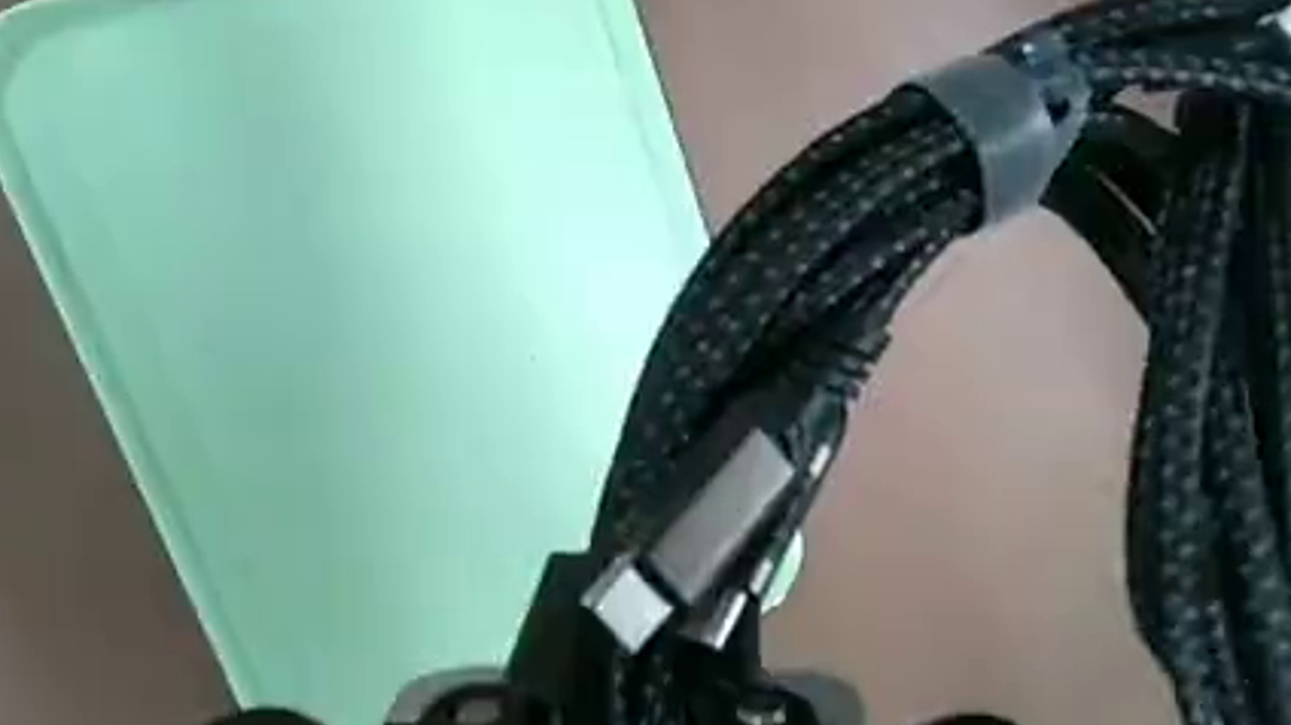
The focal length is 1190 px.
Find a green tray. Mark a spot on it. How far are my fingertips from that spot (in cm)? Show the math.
Where the fingertips would meet: pixel (655, 616), depth ≈ 15.6 cm
Green tray: pixel (342, 178), depth ≈ 50.6 cm
Ahead = object depth − fingertip depth = 50.6 − 15.6 = 35.0 cm
Right of the fingertips ≈ -15.2 cm
Down from the fingertips ≈ -7.4 cm
Straight-line distance = √(ahead² + right² + down²) = √(35.0² + (-15.2)² + (-7.4)²) = 38.9 cm
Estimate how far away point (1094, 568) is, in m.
0.710
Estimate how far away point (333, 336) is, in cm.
50.9
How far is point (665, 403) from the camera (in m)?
0.149
